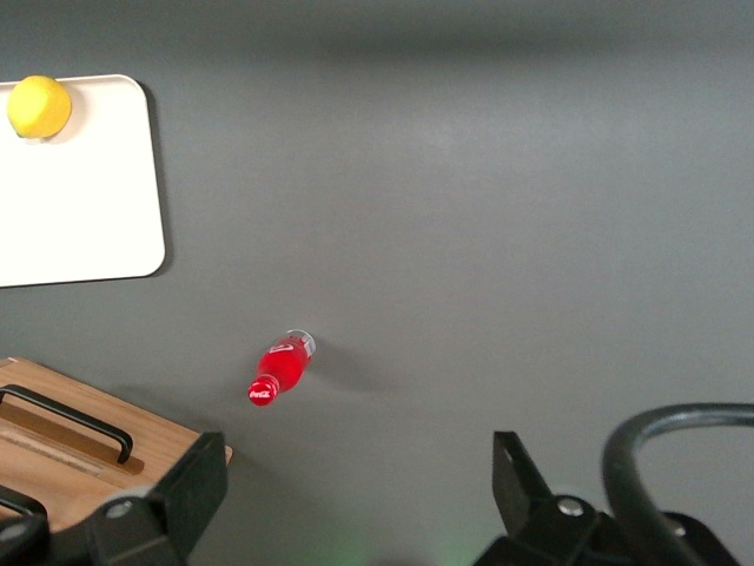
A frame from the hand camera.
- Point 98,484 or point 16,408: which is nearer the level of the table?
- Point 16,408
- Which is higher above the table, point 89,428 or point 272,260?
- Point 89,428
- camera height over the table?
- 25.0in
